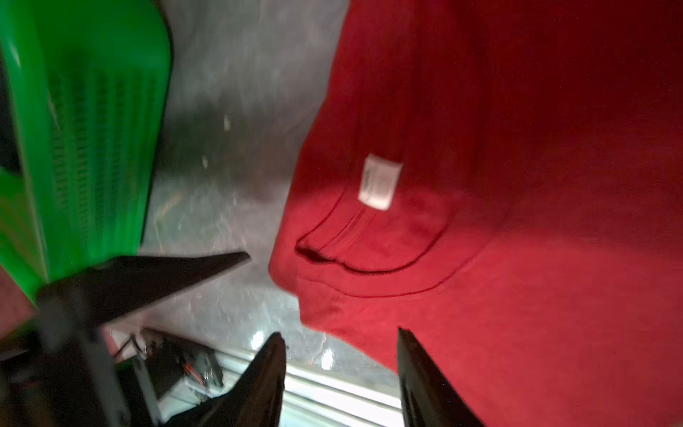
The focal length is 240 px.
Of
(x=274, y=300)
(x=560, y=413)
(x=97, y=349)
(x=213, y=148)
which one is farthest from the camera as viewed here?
(x=274, y=300)

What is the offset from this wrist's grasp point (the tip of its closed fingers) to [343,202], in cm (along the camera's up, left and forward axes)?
(5.6, -0.3, 6.1)

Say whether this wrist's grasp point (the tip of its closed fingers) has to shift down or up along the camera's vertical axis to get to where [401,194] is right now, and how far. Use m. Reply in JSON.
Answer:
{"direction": "up", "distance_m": 0.059}

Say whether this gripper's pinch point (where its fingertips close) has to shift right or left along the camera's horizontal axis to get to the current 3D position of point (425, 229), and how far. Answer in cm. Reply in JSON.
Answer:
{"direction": "right", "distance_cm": 5.0}

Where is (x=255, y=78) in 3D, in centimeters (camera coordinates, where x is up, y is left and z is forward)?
(8.7, 5.8, 16.8)

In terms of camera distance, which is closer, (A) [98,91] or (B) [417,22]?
(B) [417,22]

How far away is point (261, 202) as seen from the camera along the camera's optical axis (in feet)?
0.683

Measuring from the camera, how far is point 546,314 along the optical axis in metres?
0.124

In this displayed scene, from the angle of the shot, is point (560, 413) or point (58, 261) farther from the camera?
point (58, 261)

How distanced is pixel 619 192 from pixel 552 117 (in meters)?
0.039

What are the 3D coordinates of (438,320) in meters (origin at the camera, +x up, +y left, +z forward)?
(-0.066, -0.066, 0.155)

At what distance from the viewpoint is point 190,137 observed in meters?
0.221

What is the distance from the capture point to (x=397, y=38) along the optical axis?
4.50 inches

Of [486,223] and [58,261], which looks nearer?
[486,223]

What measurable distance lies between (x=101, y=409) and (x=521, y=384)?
0.219 meters

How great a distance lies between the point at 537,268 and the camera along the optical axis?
0.392ft

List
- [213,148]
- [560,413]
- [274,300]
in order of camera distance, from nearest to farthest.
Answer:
1. [560,413]
2. [213,148]
3. [274,300]

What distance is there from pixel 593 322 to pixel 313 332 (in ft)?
0.665

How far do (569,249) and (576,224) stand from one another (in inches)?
0.45

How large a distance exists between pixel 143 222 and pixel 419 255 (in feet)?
1.198

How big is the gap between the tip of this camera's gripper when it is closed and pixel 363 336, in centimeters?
10.5

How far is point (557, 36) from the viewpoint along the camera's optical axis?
0.089 metres

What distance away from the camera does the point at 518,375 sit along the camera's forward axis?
0.472 ft

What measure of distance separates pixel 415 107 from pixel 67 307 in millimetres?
173

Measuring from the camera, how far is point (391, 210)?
0.469 feet

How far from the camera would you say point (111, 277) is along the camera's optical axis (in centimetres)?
10.6

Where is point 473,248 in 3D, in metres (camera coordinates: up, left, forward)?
(-0.019, -0.074, 0.130)
